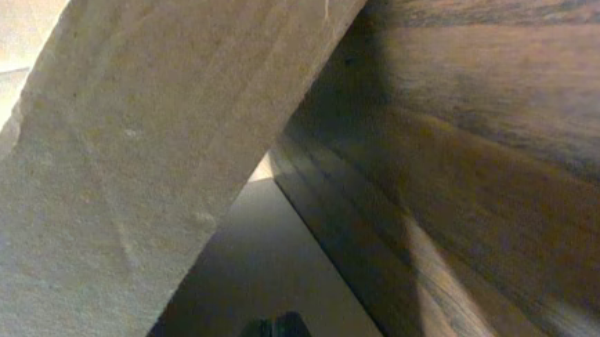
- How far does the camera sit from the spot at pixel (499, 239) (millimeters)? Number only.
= 66
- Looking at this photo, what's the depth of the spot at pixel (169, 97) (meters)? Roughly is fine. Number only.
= 0.08
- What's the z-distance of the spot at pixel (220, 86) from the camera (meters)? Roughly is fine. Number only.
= 0.08
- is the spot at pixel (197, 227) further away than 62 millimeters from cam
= Yep.
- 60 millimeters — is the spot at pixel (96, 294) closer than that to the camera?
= Nope.
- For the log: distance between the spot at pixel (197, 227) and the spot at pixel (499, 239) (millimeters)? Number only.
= 53
